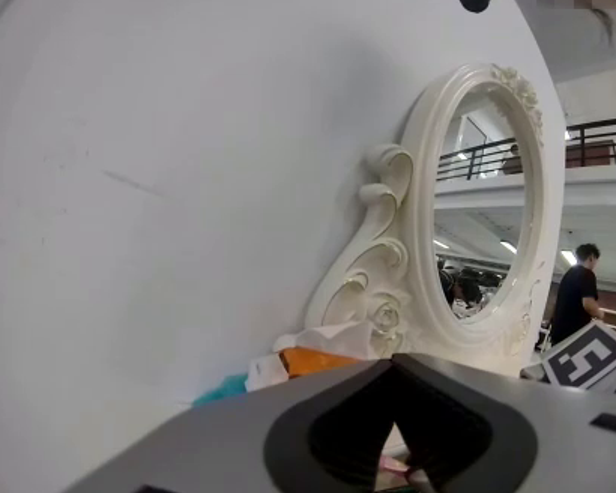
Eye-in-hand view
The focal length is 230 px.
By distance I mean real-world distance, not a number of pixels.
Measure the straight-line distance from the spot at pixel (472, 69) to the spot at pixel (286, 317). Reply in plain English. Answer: The direct distance between the spot at pixel (472, 69) and the spot at pixel (286, 317) works out to 53.6 centimeters.
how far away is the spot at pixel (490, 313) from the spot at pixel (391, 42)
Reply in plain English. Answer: The spot at pixel (391, 42) and the spot at pixel (490, 313) sit about 61.1 centimeters from each other.
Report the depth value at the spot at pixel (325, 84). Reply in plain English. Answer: The depth of the spot at pixel (325, 84) is 28.1 centimeters.
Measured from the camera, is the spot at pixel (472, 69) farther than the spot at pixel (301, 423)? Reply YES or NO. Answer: YES
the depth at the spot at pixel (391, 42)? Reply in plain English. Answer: The distance from the camera to the spot at pixel (391, 42) is 29.5 centimeters.
